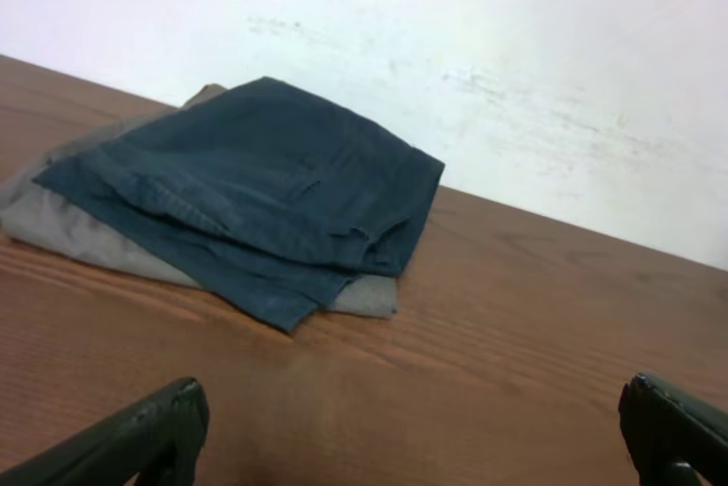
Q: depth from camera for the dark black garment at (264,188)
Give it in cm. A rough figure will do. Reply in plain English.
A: The dark black garment appears at a camera distance of 39cm.
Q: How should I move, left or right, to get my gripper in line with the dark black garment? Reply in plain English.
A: To bring the tool in line with the dark black garment, nudge it left.
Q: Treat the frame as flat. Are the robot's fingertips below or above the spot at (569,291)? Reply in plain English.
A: The robot's fingertips appear below the spot at (569,291) in the frame.
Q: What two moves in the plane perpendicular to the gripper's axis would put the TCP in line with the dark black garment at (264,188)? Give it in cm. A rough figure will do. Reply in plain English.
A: In the end effector's frame, pointing the fingers straight at the dark black garment at (264,188) calls for a shift of 14cm to the left and 6cm down.
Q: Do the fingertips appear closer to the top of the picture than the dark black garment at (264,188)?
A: No.
